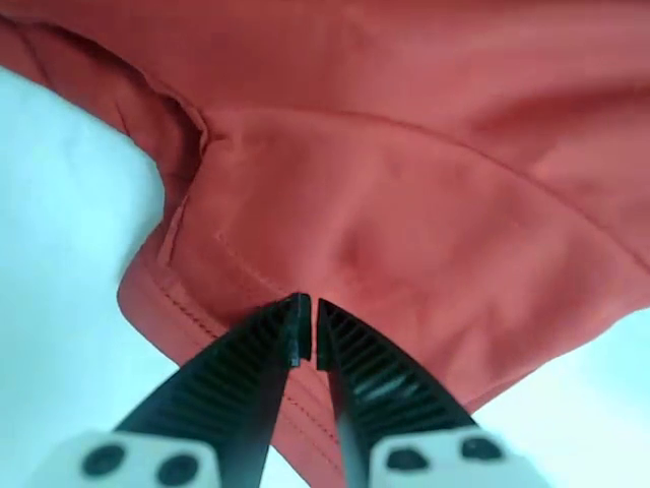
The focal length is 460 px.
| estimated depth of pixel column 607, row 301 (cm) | 14.1 |
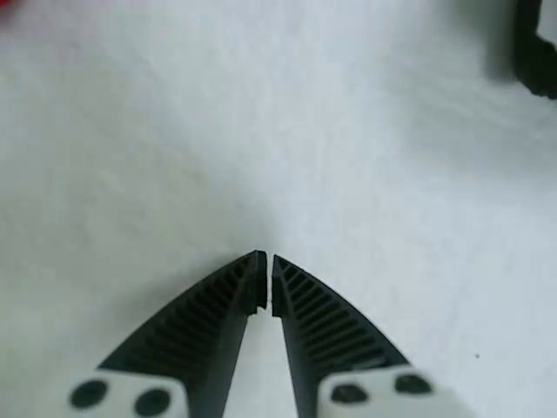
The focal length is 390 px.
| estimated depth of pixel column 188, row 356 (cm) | 8.6 |
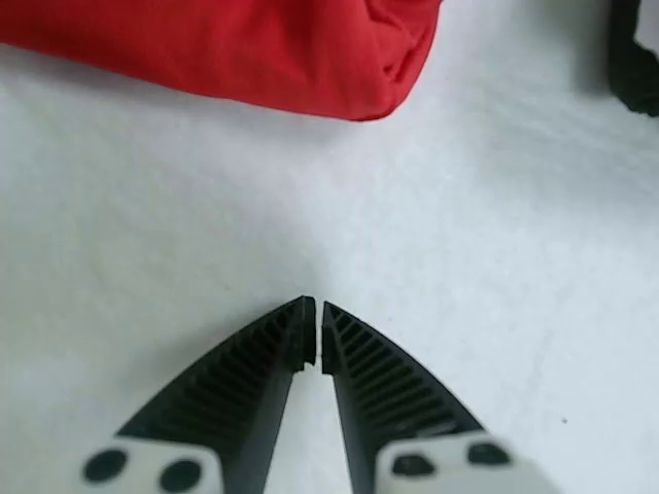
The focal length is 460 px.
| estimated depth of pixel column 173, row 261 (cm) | 12.2 |
